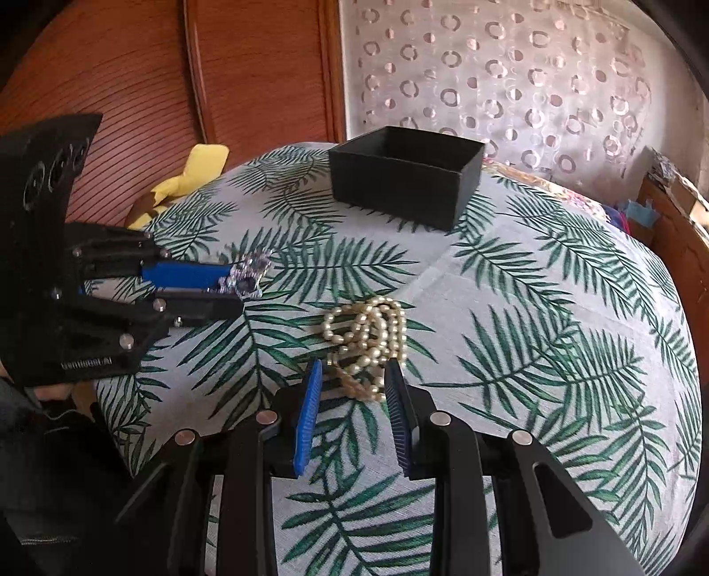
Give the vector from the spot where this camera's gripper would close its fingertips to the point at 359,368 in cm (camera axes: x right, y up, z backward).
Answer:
(0.2, 0.1, -0.8)

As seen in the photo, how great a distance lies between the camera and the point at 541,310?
6.23 inches

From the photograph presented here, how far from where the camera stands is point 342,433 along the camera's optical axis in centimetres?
12.0

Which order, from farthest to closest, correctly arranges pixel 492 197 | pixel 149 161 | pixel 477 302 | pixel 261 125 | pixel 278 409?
pixel 261 125
pixel 149 161
pixel 492 197
pixel 477 302
pixel 278 409

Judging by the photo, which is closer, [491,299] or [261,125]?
[491,299]

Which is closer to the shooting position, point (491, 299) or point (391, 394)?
point (391, 394)

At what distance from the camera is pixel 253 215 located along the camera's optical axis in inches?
10.57

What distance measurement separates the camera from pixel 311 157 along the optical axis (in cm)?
38.8

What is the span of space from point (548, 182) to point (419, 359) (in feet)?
4.637

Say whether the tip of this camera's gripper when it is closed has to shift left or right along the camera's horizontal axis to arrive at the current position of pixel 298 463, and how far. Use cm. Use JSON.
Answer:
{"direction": "left", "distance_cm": 1.7}

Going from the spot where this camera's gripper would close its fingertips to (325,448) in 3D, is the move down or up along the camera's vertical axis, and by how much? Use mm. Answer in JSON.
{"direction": "down", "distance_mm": 34}

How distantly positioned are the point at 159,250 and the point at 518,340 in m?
0.232

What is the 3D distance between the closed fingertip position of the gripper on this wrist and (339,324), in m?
0.042

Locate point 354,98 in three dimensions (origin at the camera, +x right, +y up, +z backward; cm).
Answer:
(0.9, 170.6, -186.9)

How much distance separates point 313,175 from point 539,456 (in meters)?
0.360

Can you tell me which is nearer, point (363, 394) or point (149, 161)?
point (363, 394)

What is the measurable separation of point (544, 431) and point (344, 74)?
8.391 feet

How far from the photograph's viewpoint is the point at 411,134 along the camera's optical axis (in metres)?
0.285

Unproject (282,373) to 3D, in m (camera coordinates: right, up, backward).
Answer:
(-0.039, -0.041, -0.143)

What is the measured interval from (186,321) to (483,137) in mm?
2167

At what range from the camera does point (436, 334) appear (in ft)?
0.507

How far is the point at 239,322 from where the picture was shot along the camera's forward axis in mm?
170

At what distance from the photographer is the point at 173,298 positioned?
0.114 meters

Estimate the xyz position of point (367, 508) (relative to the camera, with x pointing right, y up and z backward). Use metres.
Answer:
(0.006, -0.092, -0.093)

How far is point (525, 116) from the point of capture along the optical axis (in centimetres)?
128.9

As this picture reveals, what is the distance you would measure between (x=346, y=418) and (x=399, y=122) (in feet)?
7.588

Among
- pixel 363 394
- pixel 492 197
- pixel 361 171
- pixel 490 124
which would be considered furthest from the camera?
pixel 490 124
